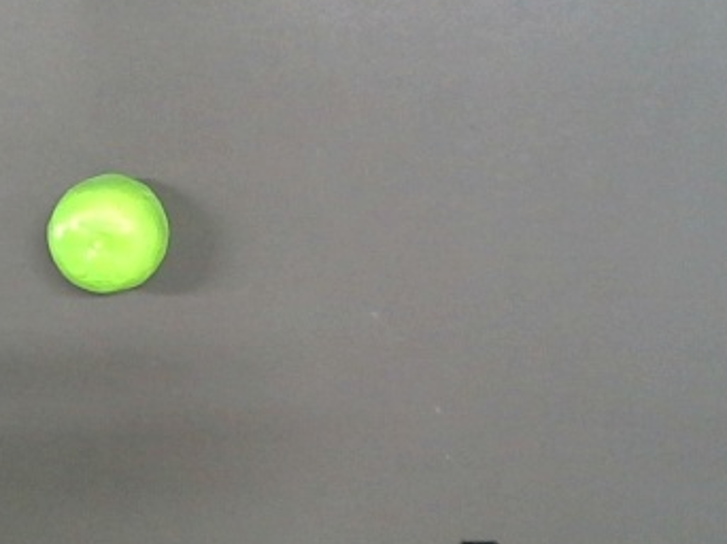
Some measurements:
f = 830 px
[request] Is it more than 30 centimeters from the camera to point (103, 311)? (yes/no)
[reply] Yes
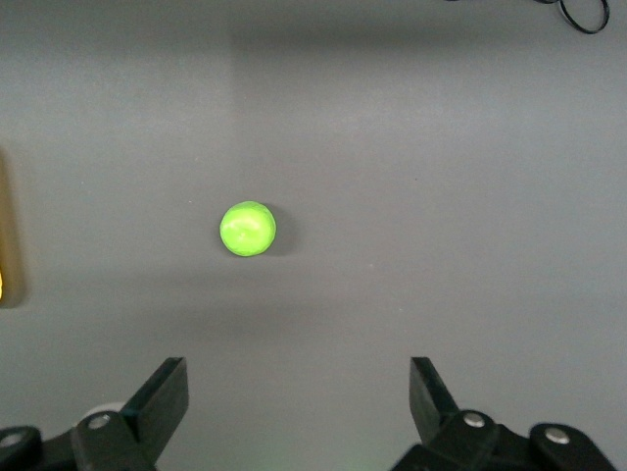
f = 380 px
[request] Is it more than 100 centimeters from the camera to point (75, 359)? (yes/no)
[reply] No
